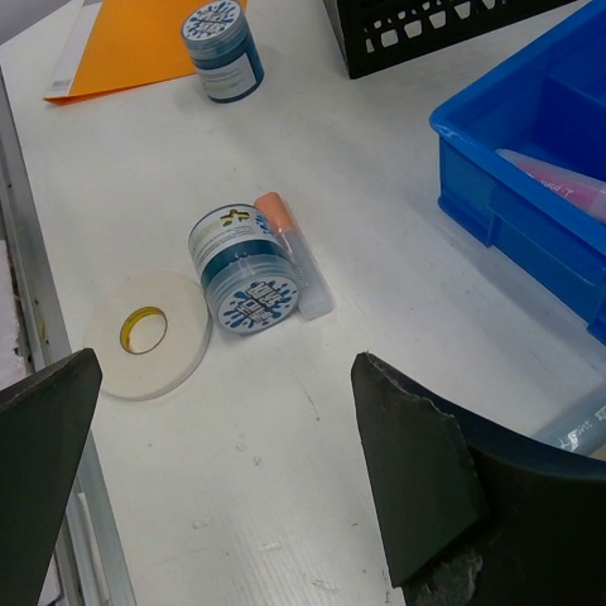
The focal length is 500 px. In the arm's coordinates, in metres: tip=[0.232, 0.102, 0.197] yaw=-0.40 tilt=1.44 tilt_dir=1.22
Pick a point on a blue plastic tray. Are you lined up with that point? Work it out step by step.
Blue plastic tray: pixel (566, 104)
Where the gripper would land if lowered vertically: (324, 487)
Gap right in the image ~ 0.183 m
Gap up in the image ~ 0.219 m
Image right, in the arm's axes = (cos(yaw), sin(yaw)) = (cos(-0.40), sin(-0.40)) = (0.921, -0.389)
Image up, in the arm's axes = (-sin(yaw), cos(yaw)) = (0.389, 0.921)
Move = gap right * image right + gap up * image up = 0.183 * (0.921, -0.389) + 0.219 * (0.389, 0.921) = (0.254, 0.131) m
New position = tip + move = (0.232, 0.102) + (0.254, 0.131) = (0.486, 0.233) m
Distance to move = sqrt(0.254**2 + 0.131**2) = 0.286 m
Lined up (within 0.02 m)? 0.286 >= 0.02, so no
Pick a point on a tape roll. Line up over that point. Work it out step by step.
Tape roll: pixel (145, 375)
Where the gripper would land if lowered vertically: (324, 487)
Gap right in the image ~ -0.128 m
Gap up in the image ~ 0.086 m
Image right, in the arm's axes = (cos(yaw), sin(yaw)) = (cos(-0.40), sin(-0.40)) = (0.921, -0.389)
Image up, in the arm's axes = (-sin(yaw), cos(yaw)) = (0.389, 0.921)
Move = gap right * image right + gap up * image up = -0.128 * (0.921, -0.389) + 0.086 * (0.389, 0.921) = (-0.084, 0.129) m
New position = tip + move = (0.232, 0.102) + (-0.084, 0.129) = (0.148, 0.231) m
Distance to move = sqrt((-0.084)**2 + 0.129**2) = 0.154 m
Lined up before the move (within 0.02 m)? 0.154 >= 0.02, so no
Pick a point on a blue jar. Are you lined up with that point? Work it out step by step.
Blue jar: pixel (217, 38)
Where the gripper would land if lowered vertically: (324, 487)
Gap right in the image ~ -0.057 m
Gap up in the image ~ 0.382 m
Image right, in the arm's axes = (cos(yaw), sin(yaw)) = (cos(-0.40), sin(-0.40)) = (0.921, -0.389)
Image up, in the arm's axes = (-sin(yaw), cos(yaw)) = (0.389, 0.921)
Move = gap right * image right + gap up * image up = -0.057 * (0.921, -0.389) + 0.382 * (0.389, 0.921) = (0.096, 0.374) m
New position = tip + move = (0.232, 0.102) + (0.096, 0.374) = (0.328, 0.476) m
Distance to move = sqrt(0.096**2 + 0.374**2) = 0.386 m
Lined up (within 0.02 m)? 0.386 >= 0.02, so no
